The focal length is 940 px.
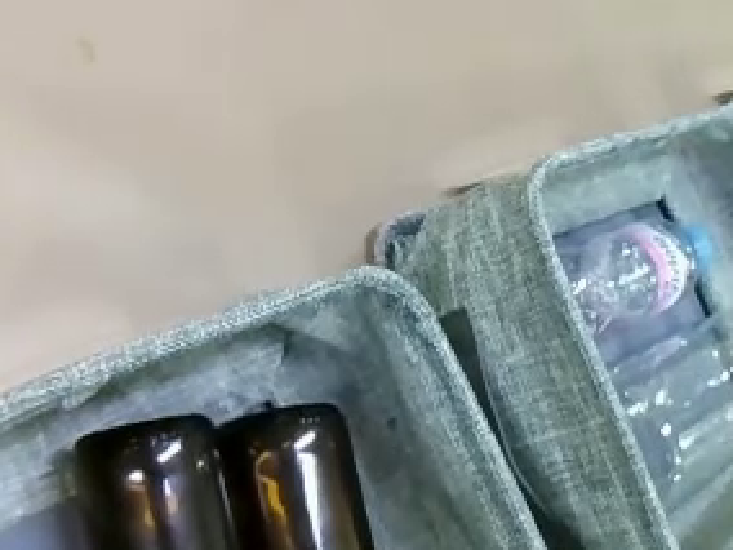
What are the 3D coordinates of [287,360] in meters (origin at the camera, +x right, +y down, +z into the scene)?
(-0.034, 0.036, 0.396)

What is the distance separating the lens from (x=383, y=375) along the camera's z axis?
381 millimetres

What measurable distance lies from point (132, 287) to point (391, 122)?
183 mm

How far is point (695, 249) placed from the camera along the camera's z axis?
0.599 meters

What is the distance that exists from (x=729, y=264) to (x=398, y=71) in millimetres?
264

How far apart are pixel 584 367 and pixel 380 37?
24.3 cm

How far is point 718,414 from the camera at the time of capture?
0.563 meters

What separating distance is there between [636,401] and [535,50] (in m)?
0.243

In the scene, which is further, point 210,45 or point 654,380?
point 654,380

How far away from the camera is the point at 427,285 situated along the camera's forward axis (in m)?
0.436

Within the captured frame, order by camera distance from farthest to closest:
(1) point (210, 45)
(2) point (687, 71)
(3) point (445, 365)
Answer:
(2) point (687, 71)
(1) point (210, 45)
(3) point (445, 365)

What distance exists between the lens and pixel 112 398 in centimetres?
33.7

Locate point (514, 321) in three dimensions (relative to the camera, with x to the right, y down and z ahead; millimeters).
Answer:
(63, 20, 398)

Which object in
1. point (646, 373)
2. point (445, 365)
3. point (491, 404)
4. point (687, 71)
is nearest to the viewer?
point (445, 365)

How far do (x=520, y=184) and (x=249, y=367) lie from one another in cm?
13.7

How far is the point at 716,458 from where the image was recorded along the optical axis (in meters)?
0.539

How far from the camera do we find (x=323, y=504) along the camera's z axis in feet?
1.090

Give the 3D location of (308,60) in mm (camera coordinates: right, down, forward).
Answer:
(-32, -113, 489)

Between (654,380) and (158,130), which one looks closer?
(158,130)

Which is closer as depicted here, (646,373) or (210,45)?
(210,45)

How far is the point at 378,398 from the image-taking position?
0.387 metres

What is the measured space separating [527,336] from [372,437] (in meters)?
0.079

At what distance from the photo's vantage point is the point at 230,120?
447mm
